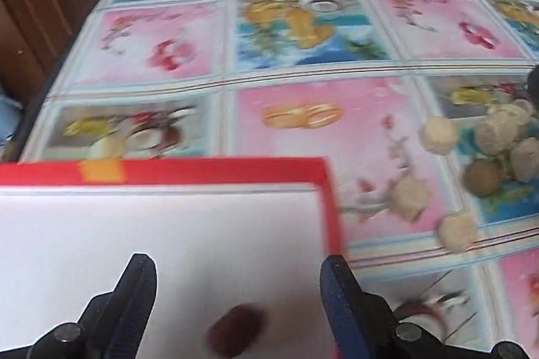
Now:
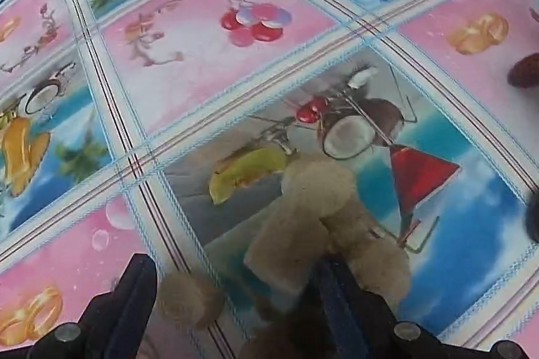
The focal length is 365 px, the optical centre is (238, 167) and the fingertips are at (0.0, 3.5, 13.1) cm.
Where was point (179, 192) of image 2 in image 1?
[435, 90]
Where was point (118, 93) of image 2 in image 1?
[392, 29]
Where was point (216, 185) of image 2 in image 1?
[456, 96]
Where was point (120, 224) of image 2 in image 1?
[397, 89]
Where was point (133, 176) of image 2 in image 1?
[407, 71]
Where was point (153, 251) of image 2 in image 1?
[419, 110]
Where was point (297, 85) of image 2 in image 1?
[501, 75]
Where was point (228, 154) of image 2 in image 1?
[462, 86]
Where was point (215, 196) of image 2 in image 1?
[455, 100]
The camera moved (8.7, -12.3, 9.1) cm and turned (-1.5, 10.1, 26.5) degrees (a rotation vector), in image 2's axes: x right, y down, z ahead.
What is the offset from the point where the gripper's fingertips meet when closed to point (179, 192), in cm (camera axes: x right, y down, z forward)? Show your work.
In image 1: (435, 90)
Lens distortion: too large to triangulate
Estimated depth ≈ 16.1 cm
Right of the camera = (x - centre x) × depth / focal length = (179 - 238) × 16.1 / 365 = -2.6 cm
Down from the camera = (y - centre y) × depth / focal length = (192 - 167) × 16.1 / 365 = 1.1 cm
From the fingertips = (right, down, depth) - fingertips = (-2.6, 1.1, 16.1) - (0.0, 3.5, 13.1) = (-2.6, -2.4, 3.0) cm
Is that point where the fingertips would close? no
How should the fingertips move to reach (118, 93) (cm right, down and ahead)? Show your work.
In image 1: (392, 29)
Lens distortion: too large to triangulate
Estimated depth ≈ 20.6 cm
Right of the camera ≈ -7.1 cm
Down from the camera ≈ -4.4 cm
From the fingertips = (right, down, depth) - fingertips = (-7.1, -4.4, 20.6) - (0.0, 3.5, 13.1) = (-7.1, -7.9, 7.5) cm
Is that point where the fingertips would close? no
